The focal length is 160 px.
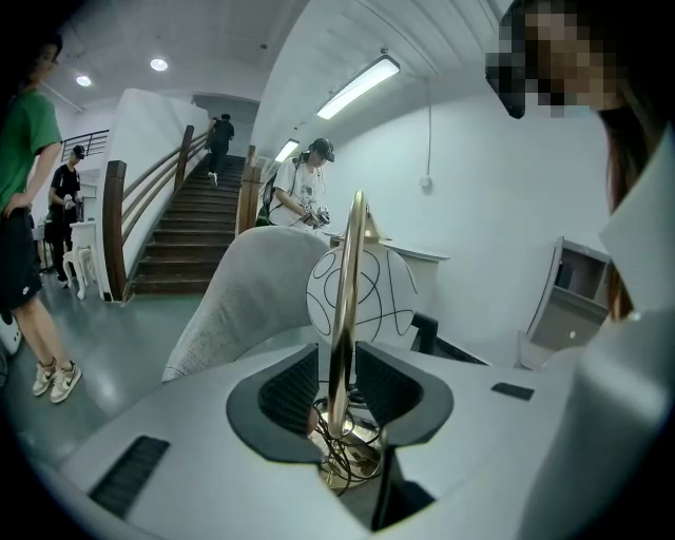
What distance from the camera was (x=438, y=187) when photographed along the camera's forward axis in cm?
109.6

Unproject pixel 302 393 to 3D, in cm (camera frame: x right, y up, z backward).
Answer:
(-2.0, -7.7, -8.0)

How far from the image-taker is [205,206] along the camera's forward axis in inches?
82.21

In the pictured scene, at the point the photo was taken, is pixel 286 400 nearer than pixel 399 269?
Yes

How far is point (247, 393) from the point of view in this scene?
0.157ft

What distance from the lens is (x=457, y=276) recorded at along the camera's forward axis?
1.024m

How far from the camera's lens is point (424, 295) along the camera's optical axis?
94.8 cm

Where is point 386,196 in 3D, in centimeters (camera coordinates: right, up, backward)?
(52.8, 73.5, -154.7)

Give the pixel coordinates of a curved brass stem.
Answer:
[347,306]

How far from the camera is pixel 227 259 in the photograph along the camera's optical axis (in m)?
0.272

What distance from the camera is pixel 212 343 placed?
0.209 metres

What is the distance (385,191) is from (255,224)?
1355 mm

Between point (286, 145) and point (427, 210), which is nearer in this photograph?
point (427, 210)

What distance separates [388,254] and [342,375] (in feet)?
0.375

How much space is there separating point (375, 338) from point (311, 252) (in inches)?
12.37

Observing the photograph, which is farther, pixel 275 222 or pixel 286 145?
pixel 286 145

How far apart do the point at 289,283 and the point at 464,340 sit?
52.07 inches

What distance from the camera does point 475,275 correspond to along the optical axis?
911mm
